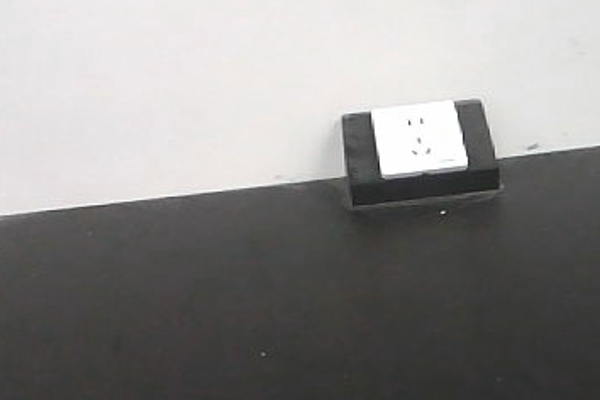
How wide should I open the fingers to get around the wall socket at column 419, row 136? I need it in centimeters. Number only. 8.6
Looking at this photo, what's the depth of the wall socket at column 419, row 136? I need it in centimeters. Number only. 82.9
